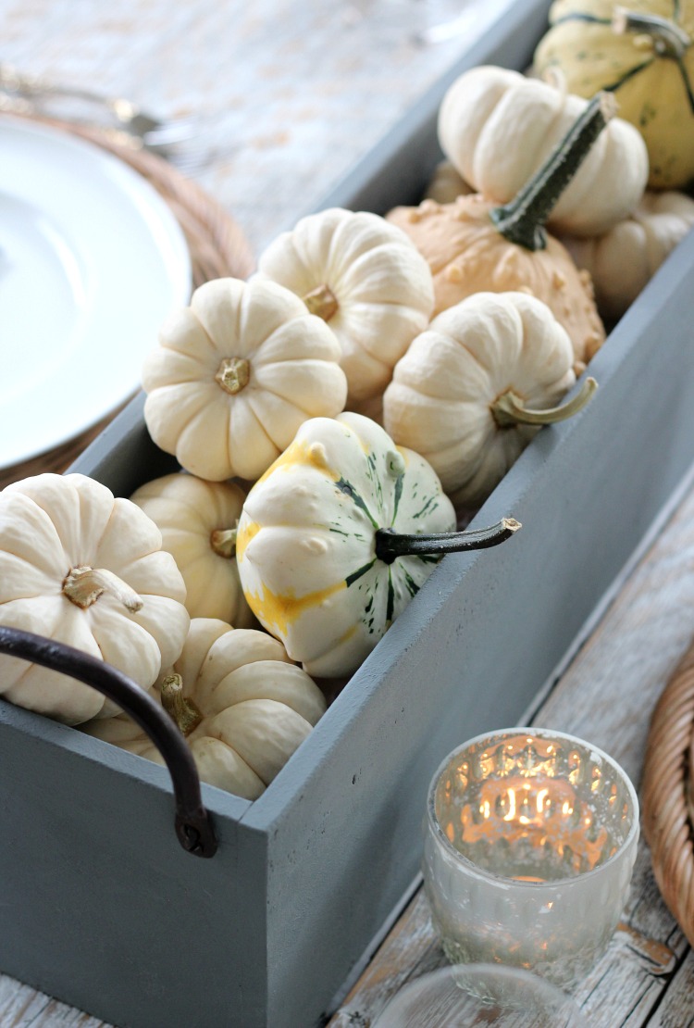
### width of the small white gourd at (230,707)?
85 millimetres

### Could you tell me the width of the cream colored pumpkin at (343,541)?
85 millimetres

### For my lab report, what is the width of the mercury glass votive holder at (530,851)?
76 millimetres

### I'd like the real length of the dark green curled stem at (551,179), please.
75 millimetres

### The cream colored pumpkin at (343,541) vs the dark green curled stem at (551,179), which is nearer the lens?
the cream colored pumpkin

